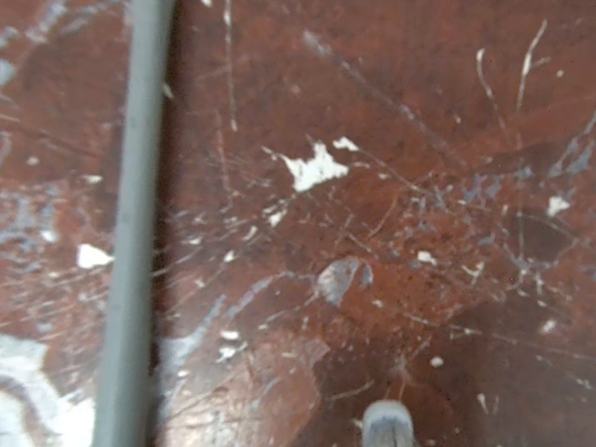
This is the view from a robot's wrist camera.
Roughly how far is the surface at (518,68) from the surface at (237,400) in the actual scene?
approximately 9 centimetres
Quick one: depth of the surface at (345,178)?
approximately 10 centimetres
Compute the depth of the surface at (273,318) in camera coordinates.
approximately 10 centimetres
